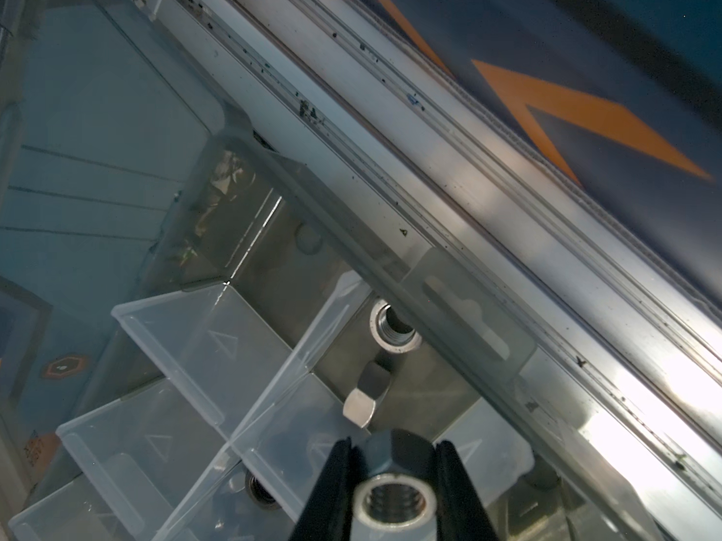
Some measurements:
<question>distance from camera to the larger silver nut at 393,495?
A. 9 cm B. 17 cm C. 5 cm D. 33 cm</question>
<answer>A</answer>
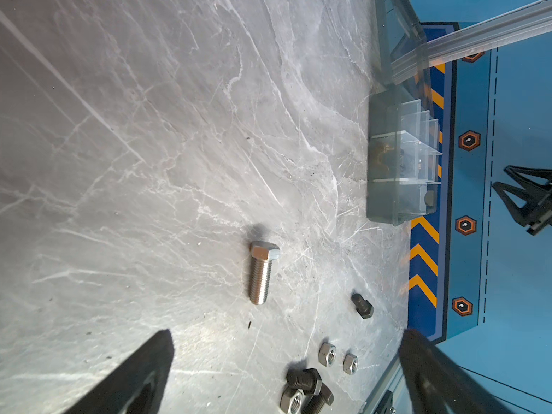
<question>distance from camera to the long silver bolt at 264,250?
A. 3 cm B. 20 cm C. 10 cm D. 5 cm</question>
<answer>B</answer>
